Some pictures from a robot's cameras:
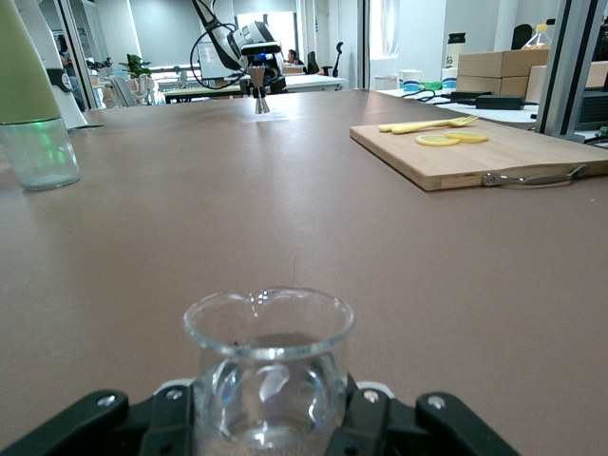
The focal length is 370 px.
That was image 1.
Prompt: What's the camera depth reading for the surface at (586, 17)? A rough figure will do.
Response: ~48 centimeters

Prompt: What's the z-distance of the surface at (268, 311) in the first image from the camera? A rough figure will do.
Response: ~17 centimeters

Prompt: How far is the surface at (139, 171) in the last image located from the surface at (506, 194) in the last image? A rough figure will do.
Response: ~47 centimeters

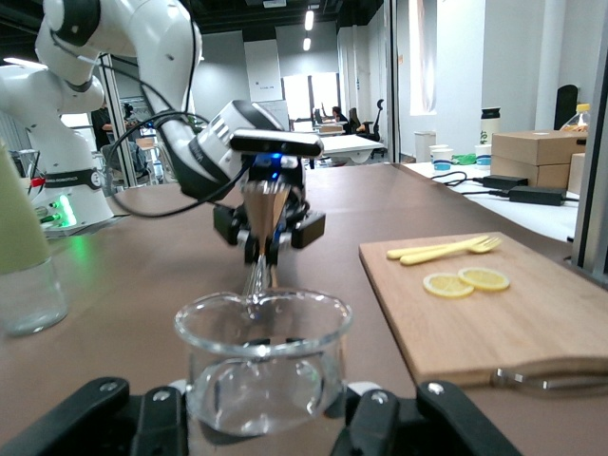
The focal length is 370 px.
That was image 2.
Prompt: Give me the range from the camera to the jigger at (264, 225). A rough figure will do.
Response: ~38 centimeters

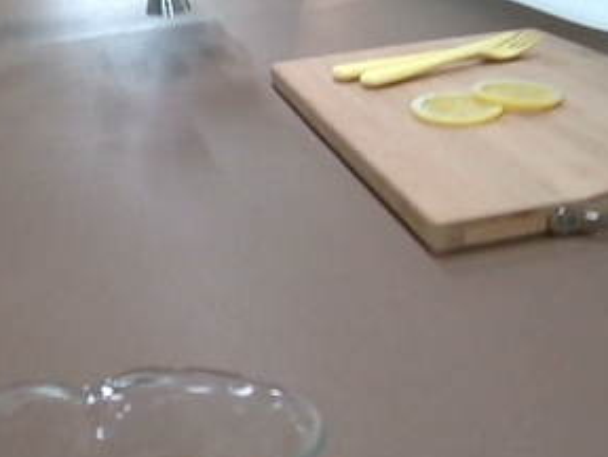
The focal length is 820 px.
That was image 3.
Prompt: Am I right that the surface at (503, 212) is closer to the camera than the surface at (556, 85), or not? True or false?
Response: true

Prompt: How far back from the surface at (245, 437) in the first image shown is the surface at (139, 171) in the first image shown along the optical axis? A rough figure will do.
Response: ~42 centimeters

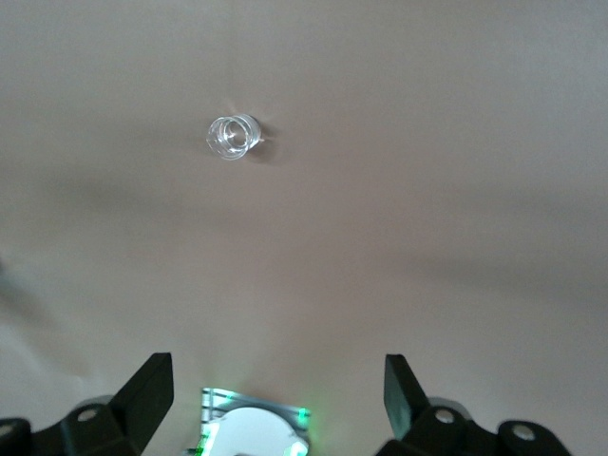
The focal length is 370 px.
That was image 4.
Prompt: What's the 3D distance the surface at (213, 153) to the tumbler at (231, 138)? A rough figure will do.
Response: ~3 centimeters

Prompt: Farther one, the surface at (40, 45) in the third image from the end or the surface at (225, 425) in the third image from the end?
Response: the surface at (40, 45) in the third image from the end

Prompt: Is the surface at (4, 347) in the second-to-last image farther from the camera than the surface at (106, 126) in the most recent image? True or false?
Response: false

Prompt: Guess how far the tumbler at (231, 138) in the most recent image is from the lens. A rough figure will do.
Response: ~48 centimeters

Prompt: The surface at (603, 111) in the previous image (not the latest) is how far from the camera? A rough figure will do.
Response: ~53 centimeters

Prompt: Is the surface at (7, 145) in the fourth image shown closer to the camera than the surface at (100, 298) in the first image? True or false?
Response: false

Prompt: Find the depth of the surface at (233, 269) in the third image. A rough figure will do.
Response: ~41 centimeters

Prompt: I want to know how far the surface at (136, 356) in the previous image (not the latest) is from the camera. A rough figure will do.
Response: ~34 centimeters

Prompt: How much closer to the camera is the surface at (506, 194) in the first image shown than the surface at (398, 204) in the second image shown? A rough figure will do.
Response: 56 centimeters

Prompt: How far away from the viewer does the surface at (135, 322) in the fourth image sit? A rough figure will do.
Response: ~62 centimeters

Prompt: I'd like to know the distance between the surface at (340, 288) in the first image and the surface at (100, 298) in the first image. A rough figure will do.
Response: ~15 centimeters

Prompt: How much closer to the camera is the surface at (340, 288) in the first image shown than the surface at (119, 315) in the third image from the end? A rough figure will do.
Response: 25 centimeters

